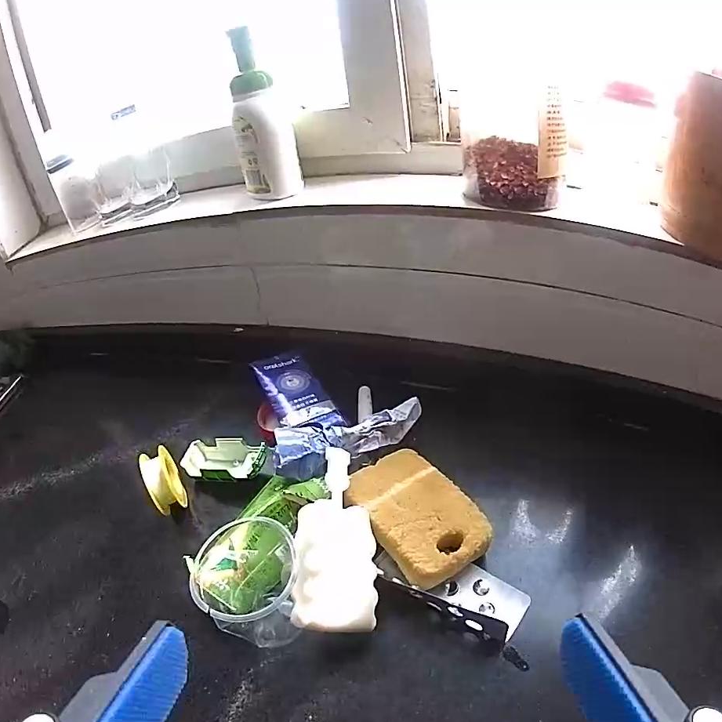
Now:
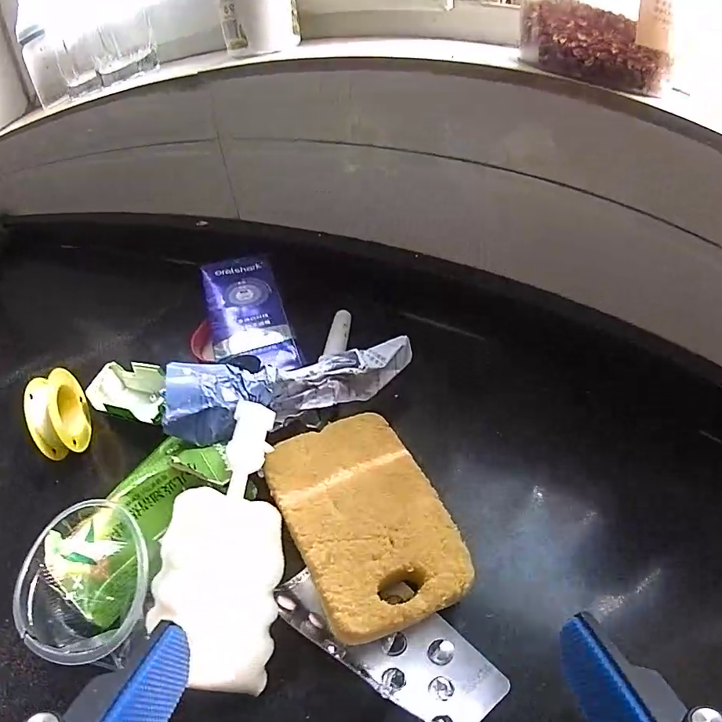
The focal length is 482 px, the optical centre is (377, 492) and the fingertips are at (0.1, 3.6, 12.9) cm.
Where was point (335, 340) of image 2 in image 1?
[364, 407]
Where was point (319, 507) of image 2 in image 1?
[388, 507]
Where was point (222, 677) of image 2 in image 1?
[349, 619]
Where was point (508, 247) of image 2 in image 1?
[471, 326]
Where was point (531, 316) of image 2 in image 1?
[495, 370]
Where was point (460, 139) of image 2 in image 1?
[430, 257]
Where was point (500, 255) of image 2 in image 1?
[467, 332]
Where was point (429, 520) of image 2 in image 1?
[458, 503]
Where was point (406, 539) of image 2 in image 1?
[446, 516]
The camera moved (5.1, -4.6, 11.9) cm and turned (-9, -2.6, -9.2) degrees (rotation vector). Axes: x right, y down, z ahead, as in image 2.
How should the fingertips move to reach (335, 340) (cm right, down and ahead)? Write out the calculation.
Match in image 1: (364, 407)
Lens distortion: small
With the camera's turn undone = (364, 407) rotated by (9, 2.6, 9.2) degrees = (406, 327)
Disparity in x = 406 - 335 = 71 px
Pixels from centre = 406 - 377 = 29 px
Depth = (focal length × move right - pixels from centre × move ahead) / disparity = (482 × 5.1 - 29 × 11.9) / 71 = (2458.2 - 345.1) / 71 = 2113.1 / 71 = 29.8 cm
Right of the camera ≈ -2.7 cm
Down from the camera ≈ -9.8 cm
From the fingertips = (right, down, depth) - fingertips = (-2.7, -9.8, 29.8) - (0.1, 3.6, 12.9) = (-2.8, -13.4, 16.9) cm
Between the fingers? no
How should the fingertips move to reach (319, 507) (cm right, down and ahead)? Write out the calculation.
Match in image 1: (388, 507)
Lens distortion: small
With the camera's turn undone = (388, 507) rotated by (9, 2.6, 9.2) degrees = (414, 435)
Disparity in x = 414 - 319 = 95 px
Pixels from centre = 414 - 377 = 37 px
Depth = (focal length × move right - pixels from centre × move ahead) / disparity = (482 × 5.1 - 37 × 11.9) / 95 = (2458.2 - 440.3) / 95 = 2017.9 / 95 = 21.2 cm
Right of the camera = (x - centre x) × depth / focal length = (319 - 377) × 21.2 / 482 = -2.6 cm
Down from the camera = (y - centre y) × depth / focal length = (507 - 492) × 21.2 / 482 = 0.7 cm
From the fingertips = (right, down, depth) - fingertips = (-2.6, 0.7, 21.2) - (0.1, 3.6, 12.9) = (-2.7, -2.9, 8.3) cm
Between the fingers? no
